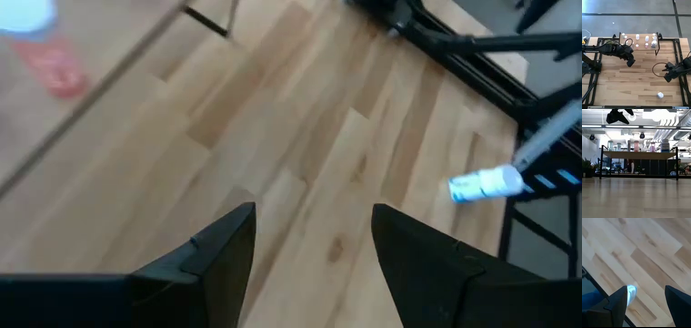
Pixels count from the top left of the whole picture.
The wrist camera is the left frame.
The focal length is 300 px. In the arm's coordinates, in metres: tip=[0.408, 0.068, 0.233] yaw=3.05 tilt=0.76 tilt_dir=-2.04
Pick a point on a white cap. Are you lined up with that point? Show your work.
White cap: at (26, 15)
Going straight down, the gripper lands at: (231, 254)
Gap right in the picture ≈ -0.127 m
Gap up in the picture ≈ 0.091 m
Picture right, in the arm's axes = (cos(yaw), sin(yaw)) = (cos(3.05), sin(3.05)) = (-0.996, 0.091)
Picture up, in the arm's axes = (-sin(yaw), cos(yaw)) = (-0.091, -0.996)
Move = gap right × picture right + gap up × picture up = -0.127 × (-0.996, 0.091) + 0.091 × (-0.091, -0.996) = (0.118, -0.102) m
Goal = tip + move = (0.408, 0.068) + (0.118, -0.102) = (0.526, -0.034) m
Distance to move = √(0.118² + (-0.102)²) = 0.156 m
Lined up (within 0.02 m)? 0.156 ≥ 0.02, so no
